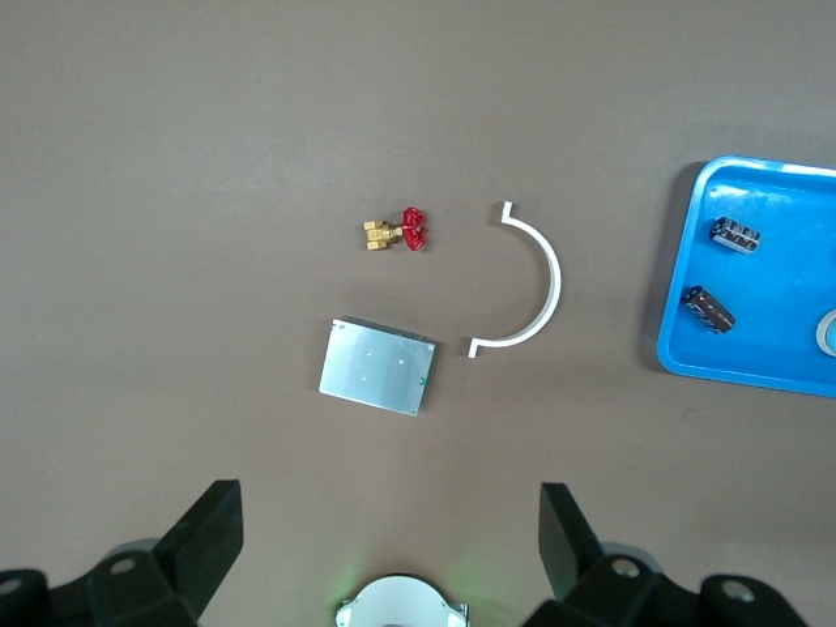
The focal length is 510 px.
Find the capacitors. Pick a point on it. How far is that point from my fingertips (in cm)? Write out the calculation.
Where the fingertips would meet: at (390, 510), depth ≈ 16.4 cm
Capacitors: at (708, 310), depth ≈ 61.1 cm
Ahead = object depth - fingertip depth = 61.1 - 16.4 = 44.7 cm
Right of the fingertips ≈ 35.8 cm
Down from the fingertips ≈ -7.3 cm
Total distance = √(ahead² + right² + down²) = √(44.7² + 35.8² + (-7.3)²) = 57.7 cm
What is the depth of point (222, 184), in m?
0.641
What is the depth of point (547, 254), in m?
0.612
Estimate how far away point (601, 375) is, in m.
0.662
